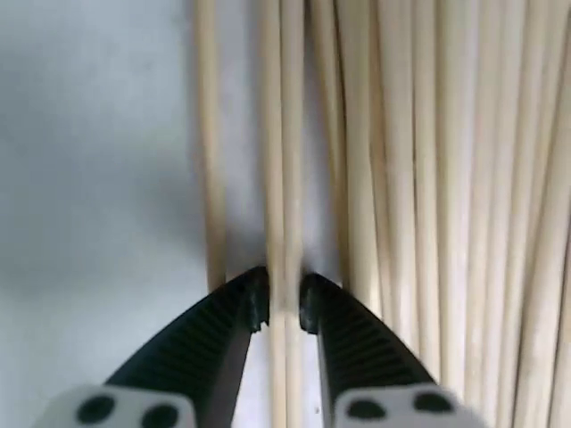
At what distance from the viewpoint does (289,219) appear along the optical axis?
4.87 inches

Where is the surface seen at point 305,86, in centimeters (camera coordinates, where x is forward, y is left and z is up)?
(11.7, -0.3, 3.7)

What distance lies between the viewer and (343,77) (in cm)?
11.4

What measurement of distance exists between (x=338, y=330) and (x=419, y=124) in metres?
0.062

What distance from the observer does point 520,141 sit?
12.0 centimetres

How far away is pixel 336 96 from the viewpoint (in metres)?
0.115

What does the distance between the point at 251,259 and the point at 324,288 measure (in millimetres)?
26

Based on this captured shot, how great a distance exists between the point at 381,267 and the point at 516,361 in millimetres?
62

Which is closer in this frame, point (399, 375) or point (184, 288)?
point (399, 375)

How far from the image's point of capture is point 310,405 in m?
0.143

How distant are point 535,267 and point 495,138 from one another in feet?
0.152

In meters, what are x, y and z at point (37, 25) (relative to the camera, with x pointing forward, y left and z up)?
(0.104, 0.066, 0.049)

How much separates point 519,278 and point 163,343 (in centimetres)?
11.2

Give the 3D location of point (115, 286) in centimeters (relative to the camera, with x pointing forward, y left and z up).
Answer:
(13.0, 5.8, -2.3)

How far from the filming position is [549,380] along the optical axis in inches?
5.59

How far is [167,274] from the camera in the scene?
0.426ft

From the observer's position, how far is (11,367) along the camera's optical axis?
0.448 feet

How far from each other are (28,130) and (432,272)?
12.7 cm

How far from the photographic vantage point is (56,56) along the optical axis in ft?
0.351

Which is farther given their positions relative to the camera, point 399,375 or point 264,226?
point 264,226
